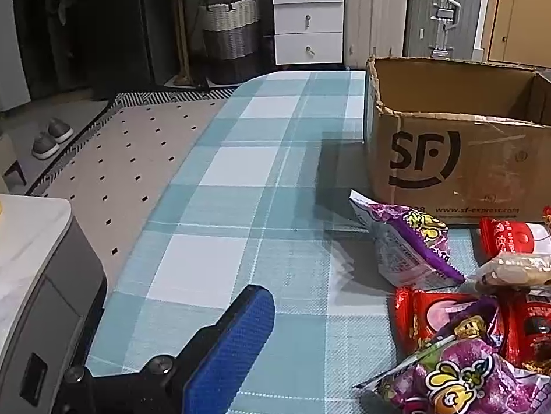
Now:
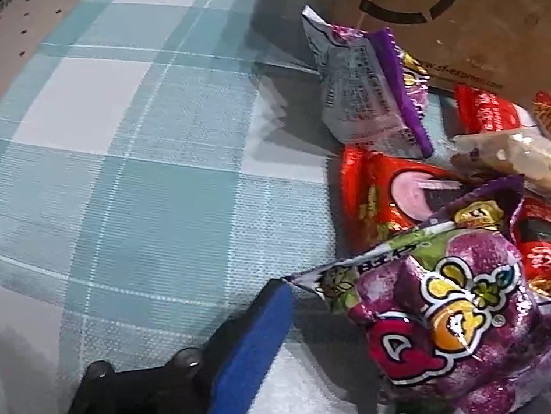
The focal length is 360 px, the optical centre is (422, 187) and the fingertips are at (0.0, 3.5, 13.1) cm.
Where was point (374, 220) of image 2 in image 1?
[417, 337]
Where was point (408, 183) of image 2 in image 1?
[438, 311]
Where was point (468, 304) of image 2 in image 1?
[460, 387]
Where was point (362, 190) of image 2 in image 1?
[409, 318]
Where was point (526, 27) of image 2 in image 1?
[518, 163]
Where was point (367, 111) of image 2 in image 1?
[404, 265]
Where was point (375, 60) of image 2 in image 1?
[399, 236]
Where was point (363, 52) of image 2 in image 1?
[390, 232]
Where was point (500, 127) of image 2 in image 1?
[511, 249]
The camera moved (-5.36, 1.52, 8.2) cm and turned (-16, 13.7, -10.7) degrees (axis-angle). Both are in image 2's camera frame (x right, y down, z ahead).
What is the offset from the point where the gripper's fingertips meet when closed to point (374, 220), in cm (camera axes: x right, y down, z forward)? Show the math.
Same point in image 1: (417, 337)
Lens distortion: small
Corrected for the turn = (417, 337) rotated by (16, -13.7, 10.7) degrees = (314, 221)
Parallax in x = 314 - 374 = -60 px
Pixels from centre = 314 - 422 = -108 px
Depth = (focal length * move right - pixels from centre * move ahead) / parallax = (360 * (-5.36) - (-108) * 8.2) / (-60) = (-1929.6 - (-885.6)) / (-60) = -1044 / (-60) = 17.4 cm
Right of the camera = (x - centre x) * depth / focal length = (374 - 422) * 17.4 / 360 = -2.3 cm
Down from the camera = (y - centre y) * depth / focal length = (220 - 187) * 17.4 / 360 = 1.6 cm
From the fingertips = (right, down, depth) - fingertips = (-2.3, 1.6, 17.4) - (0.0, 3.5, 13.1) = (-2.3, -1.9, 4.3) cm
Would closing now pinch that exact spot? no
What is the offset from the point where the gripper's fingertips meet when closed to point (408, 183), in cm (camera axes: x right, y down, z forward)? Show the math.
Same point in image 1: (438, 311)
Lens distortion: small
Corrected for the turn = (438, 311) rotated by (16, -13.7, 10.7) degrees = (339, 200)
Parallax in x = 339 - 408 = -69 px
Pixels from centre = 339 - 422 = -83 px
Depth = (focal length * move right - pixels from centre * move ahead) / parallax = (360 * (-5.36) - (-83) * 8.2) / (-69) = (-1929.6 - (-680.6)) / (-69) = -1249 / (-69) = 18.1 cm
Right of the camera = (x - centre x) * depth / focal length = (408 - 422) * 18.1 / 360 = -0.7 cm
Down from the camera = (y - centre y) * depth / focal length = (183 - 187) * 18.1 / 360 = -0.2 cm
From the fingertips = (right, down, depth) - fingertips = (-0.7, -0.2, 18.1) - (0.0, 3.5, 13.1) = (-0.7, -3.7, 5.0) cm
Would closing now pinch that exact spot? no
